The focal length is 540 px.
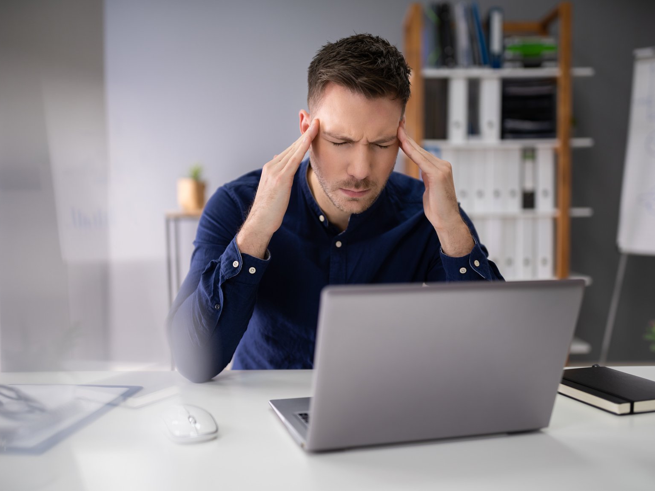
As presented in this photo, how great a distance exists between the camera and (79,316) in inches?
99.2

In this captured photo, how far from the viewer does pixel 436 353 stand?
0.64 metres

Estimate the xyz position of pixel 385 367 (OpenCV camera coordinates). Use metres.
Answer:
(0.07, 0.14, 0.63)

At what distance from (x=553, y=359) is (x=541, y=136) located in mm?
2485

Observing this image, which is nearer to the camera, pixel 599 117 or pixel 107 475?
pixel 107 475

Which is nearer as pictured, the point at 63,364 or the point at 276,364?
the point at 63,364

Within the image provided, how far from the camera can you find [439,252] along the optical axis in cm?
134

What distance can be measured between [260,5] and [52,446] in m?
2.98

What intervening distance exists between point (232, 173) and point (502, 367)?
2731 mm

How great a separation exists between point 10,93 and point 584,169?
2990mm

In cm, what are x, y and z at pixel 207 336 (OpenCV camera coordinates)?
(-24, 18, 107)

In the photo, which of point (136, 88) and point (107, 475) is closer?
point (107, 475)

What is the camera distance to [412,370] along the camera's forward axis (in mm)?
640

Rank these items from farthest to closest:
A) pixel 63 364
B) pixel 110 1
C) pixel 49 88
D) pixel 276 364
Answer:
pixel 110 1 → pixel 49 88 → pixel 276 364 → pixel 63 364

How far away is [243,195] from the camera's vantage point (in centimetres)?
136

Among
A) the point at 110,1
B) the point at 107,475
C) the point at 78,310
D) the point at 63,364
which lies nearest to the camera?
the point at 107,475

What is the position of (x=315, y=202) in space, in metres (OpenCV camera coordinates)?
(-0.03, -0.11, 1.36)

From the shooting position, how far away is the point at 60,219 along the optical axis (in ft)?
6.44

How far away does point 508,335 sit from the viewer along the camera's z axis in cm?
66

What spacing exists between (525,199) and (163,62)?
86.4 inches

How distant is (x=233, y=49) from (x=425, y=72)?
1149mm

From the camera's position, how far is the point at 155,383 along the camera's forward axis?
3.28ft

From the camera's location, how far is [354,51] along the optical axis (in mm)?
1241
